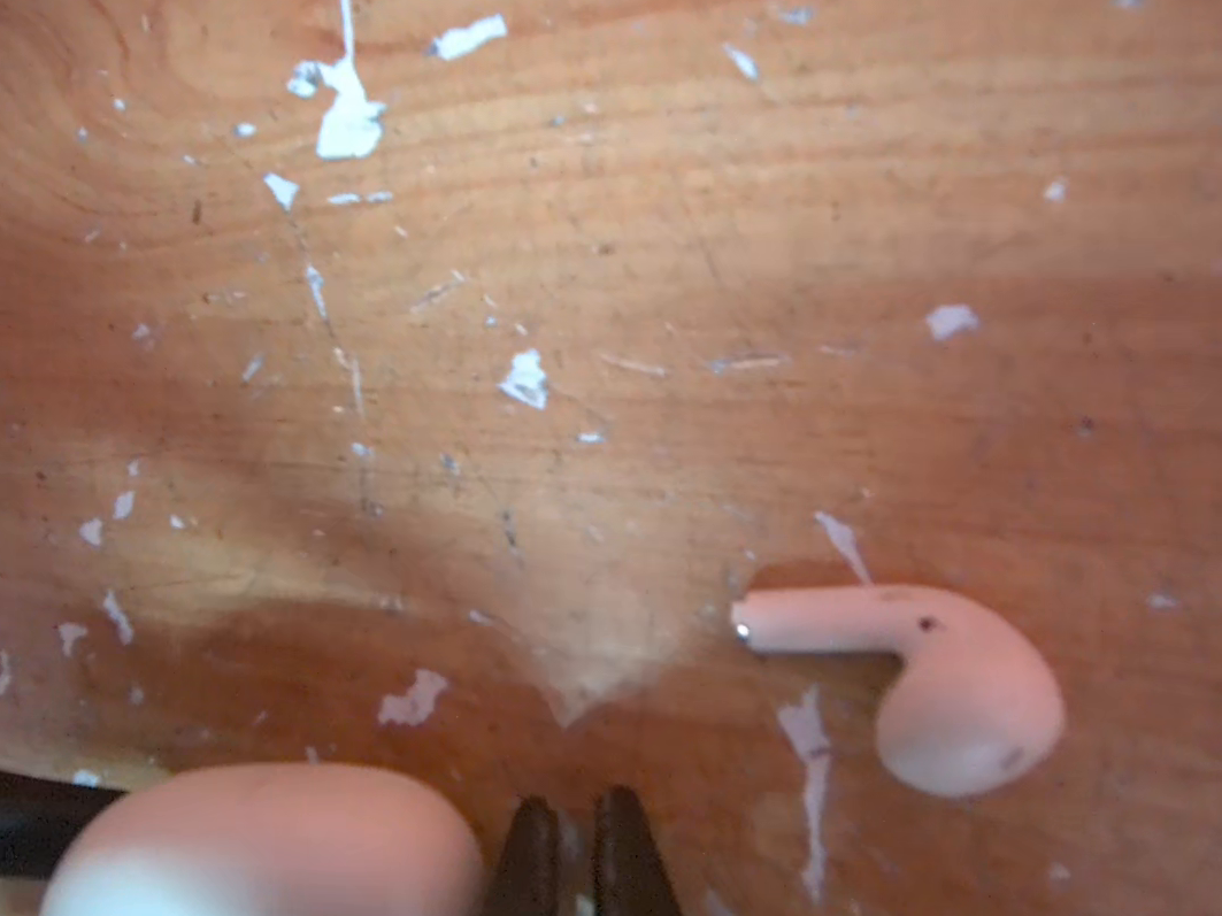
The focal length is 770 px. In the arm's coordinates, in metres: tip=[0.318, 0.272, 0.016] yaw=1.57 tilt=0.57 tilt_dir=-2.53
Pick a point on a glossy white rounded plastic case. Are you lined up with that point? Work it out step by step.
Glossy white rounded plastic case: pixel (263, 872)
Going straight down, the gripper lands at: (595, 822)
Gap right in the image ≈ -0.028 m
Gap up in the image ≈ 0.003 m
Image right, in the arm's axes = (cos(yaw), sin(yaw)) = (cos(1.57), sin(1.57)) = (0.001, 1.000)
Image up, in the arm's axes = (-sin(yaw), cos(yaw)) = (-1.000, 0.001)
Move = gap right × image right + gap up × image up = -0.028 × (0.001, 1.000) + 0.003 × (-1.000, 0.001) = (-0.003, -0.028) m
Target = tip + move = (0.318, 0.272) + (-0.003, -0.028) = (0.315, 0.244) m
Length of the move = √((-0.003)² + (-0.028)²) = 0.028 m
Lined up (within 0.02 m)? 0.028 ≥ 0.02, so no
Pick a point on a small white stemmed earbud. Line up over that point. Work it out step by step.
Small white stemmed earbud: pixel (934, 682)
Going straight down, the gripper lands at: (595, 822)
Gap right in the image ≈ 0.039 m
Gap up in the image ≈ 0.025 m
Image right, in the arm's axes = (cos(yaw), sin(yaw)) = (cos(1.57), sin(1.57)) = (0.001, 1.000)
Image up, in the arm's axes = (-sin(yaw), cos(yaw)) = (-1.000, 0.001)
Move = gap right × image right + gap up × image up = 0.039 × (0.001, 1.000) + 0.025 × (-1.000, 0.001) = (-0.025, 0.039) m
Target = tip + move = (0.318, 0.272) + (-0.025, 0.039) = (0.293, 0.311) m
Length of the move = √((-0.025)² + 0.039²) = 0.046 m
Already lined up (within 0.02 m)? 0.046 ≥ 0.02, so no
